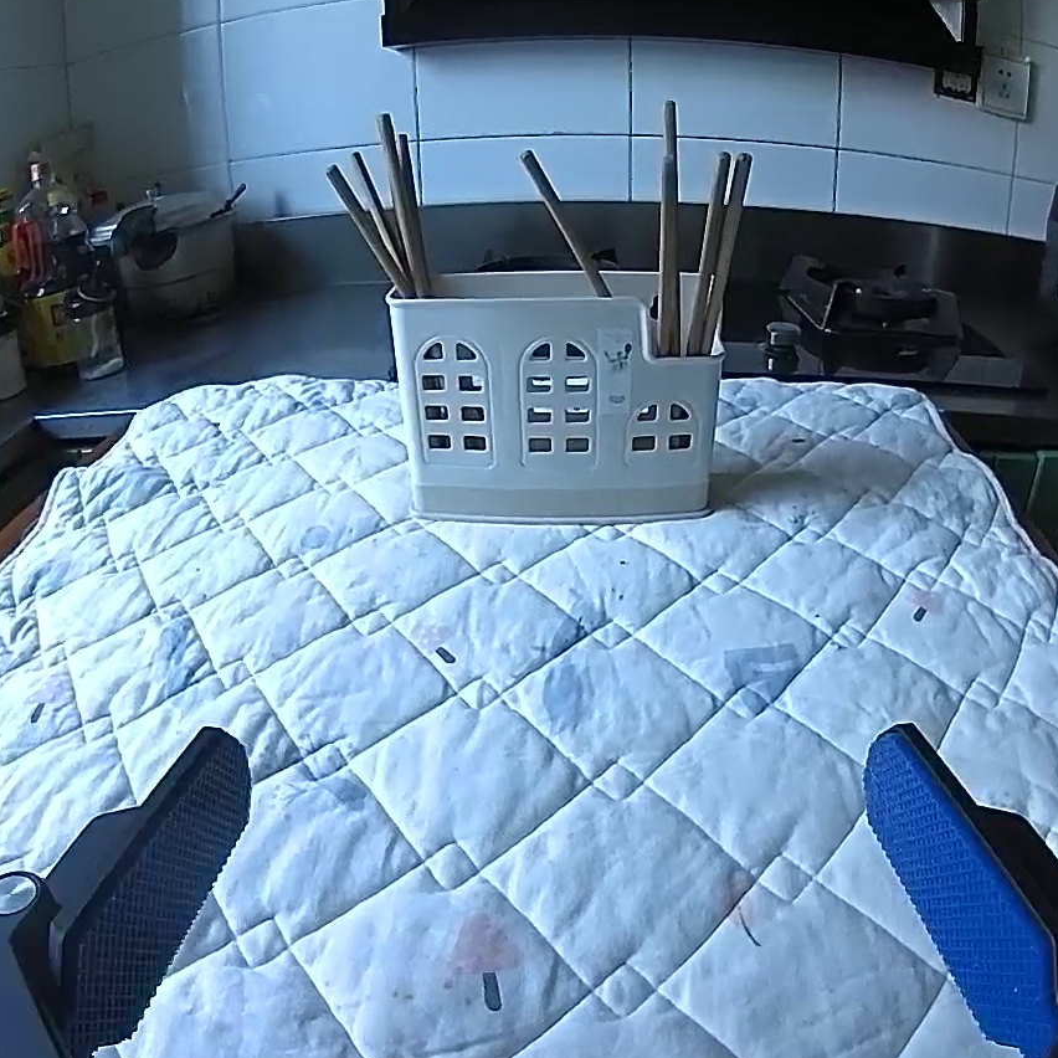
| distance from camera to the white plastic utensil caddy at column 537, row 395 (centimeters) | 44 |
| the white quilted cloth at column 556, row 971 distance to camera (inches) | 9 |
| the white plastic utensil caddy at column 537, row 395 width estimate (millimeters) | 187 |
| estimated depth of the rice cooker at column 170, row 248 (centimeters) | 94 |
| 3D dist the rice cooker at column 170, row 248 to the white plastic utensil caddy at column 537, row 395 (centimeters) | 80 |
